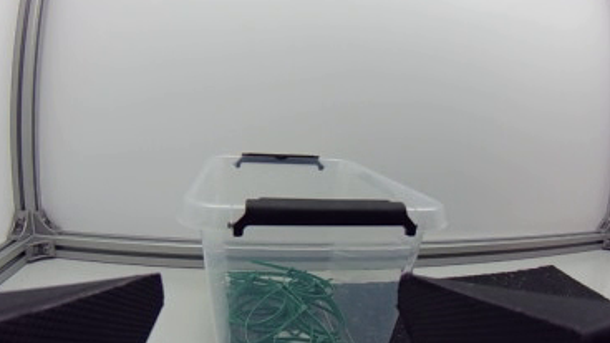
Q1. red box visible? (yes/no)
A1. No.

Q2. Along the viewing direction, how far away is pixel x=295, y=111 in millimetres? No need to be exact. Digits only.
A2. 614

